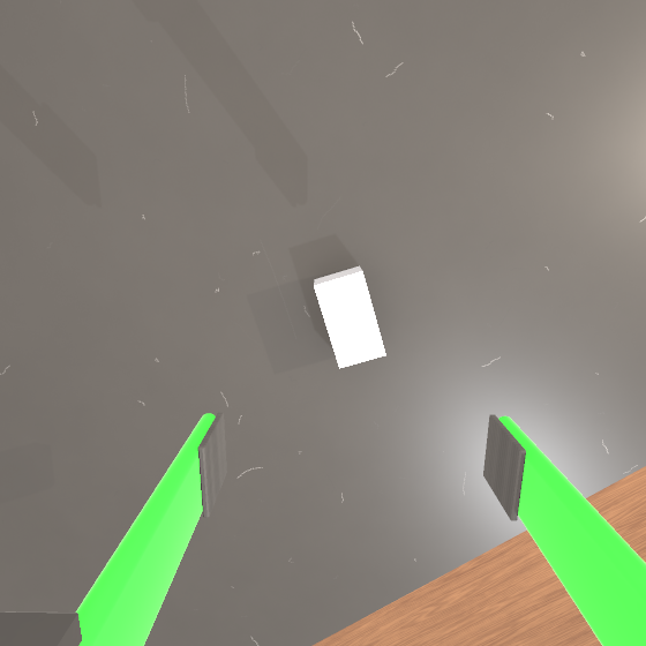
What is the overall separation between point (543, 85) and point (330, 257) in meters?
0.14

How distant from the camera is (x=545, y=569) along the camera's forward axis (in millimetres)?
1050

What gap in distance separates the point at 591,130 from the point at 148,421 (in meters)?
0.29

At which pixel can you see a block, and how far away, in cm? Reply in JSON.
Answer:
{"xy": [350, 316], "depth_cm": 21.6}

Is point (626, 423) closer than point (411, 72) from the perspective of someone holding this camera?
No

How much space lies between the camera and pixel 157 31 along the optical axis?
20.1 centimetres

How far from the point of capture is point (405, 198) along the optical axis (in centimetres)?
22.0

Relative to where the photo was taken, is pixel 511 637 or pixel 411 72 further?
pixel 511 637

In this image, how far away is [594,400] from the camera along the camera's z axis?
9.83 inches

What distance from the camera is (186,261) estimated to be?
0.23 meters

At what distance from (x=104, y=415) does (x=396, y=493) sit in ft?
0.62

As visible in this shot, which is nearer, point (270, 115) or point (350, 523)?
point (270, 115)

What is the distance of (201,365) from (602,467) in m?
0.26

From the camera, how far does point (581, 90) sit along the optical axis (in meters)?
0.21

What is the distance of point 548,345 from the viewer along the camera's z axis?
24.1cm

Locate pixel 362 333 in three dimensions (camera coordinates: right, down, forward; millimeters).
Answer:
(21, 6, 219)

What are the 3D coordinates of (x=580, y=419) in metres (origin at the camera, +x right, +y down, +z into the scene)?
(0.156, 0.058, 0.253)

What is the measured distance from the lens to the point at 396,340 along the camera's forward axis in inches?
9.47
